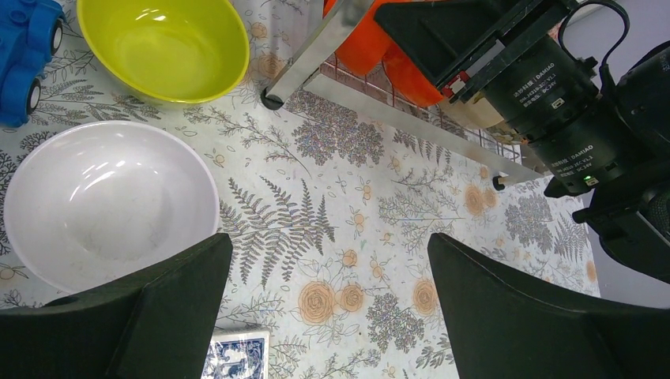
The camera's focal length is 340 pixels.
Q: For the fingertips, which is closer: the yellow-green bowl at pixel (171, 43) or the white bowl at pixel (112, 197)?
A: The white bowl
